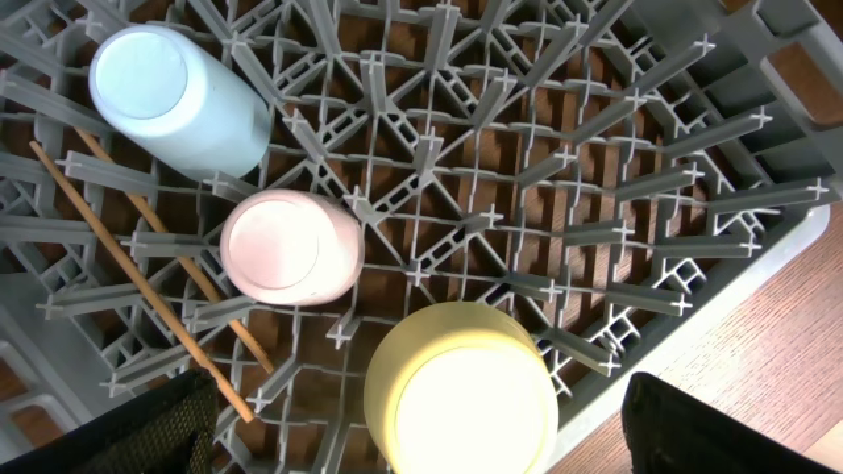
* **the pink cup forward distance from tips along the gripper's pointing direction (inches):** 4.6
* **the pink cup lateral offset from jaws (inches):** left 2.5
